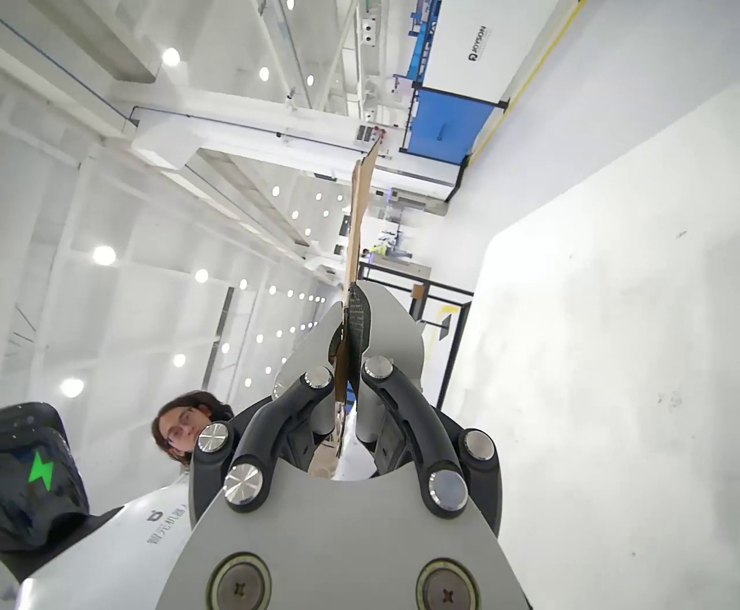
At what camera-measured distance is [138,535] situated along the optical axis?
1.148 ft

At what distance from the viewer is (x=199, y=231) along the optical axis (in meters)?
4.315

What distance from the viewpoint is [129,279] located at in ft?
11.080

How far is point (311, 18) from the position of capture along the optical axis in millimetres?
4722

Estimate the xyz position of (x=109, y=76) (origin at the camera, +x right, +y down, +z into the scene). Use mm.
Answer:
(-2562, -2436, 2757)

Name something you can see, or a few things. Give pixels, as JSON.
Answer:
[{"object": "cardboard", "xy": [359, 219]}]

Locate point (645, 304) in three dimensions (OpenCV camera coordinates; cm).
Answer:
(32.2, 0.1, 28.0)

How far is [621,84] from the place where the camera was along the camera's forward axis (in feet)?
4.163

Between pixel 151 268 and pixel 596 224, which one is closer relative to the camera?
pixel 596 224

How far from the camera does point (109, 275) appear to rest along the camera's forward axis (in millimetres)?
3157

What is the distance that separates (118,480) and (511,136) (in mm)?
6229

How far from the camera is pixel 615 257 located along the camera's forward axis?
33.5 cm

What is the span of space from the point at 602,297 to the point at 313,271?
683.3 cm

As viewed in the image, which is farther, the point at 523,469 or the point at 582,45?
the point at 582,45

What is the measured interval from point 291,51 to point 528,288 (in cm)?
575.8

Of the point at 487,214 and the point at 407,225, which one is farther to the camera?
the point at 407,225

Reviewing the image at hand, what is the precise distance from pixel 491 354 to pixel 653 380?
0.388 m

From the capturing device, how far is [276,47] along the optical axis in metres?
4.114
